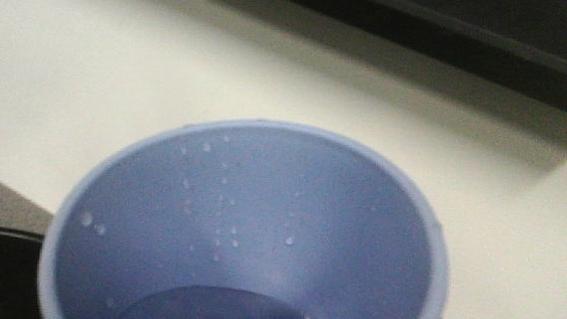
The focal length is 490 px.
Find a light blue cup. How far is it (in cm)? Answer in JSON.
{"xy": [339, 240], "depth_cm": 15.4}
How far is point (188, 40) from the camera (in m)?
0.425
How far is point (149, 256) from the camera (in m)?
0.153
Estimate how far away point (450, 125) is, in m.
0.369
